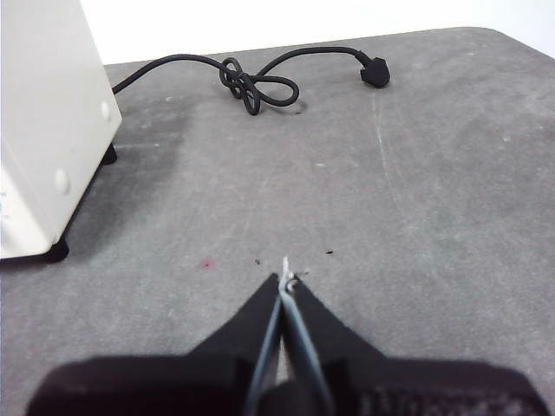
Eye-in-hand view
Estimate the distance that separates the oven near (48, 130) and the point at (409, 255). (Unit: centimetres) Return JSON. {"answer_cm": 26.6}
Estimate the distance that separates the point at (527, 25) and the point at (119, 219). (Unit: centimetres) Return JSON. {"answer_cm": 78.3}
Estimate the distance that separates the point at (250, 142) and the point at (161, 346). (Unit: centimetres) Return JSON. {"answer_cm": 24.7}
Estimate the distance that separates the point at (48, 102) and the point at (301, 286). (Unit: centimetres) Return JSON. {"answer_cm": 25.3}
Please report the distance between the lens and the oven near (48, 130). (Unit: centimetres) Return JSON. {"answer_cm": 27.2}
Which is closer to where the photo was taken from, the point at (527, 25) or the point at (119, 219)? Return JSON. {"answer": "point at (119, 219)"}
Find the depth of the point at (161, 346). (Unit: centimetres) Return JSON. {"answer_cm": 23.3}
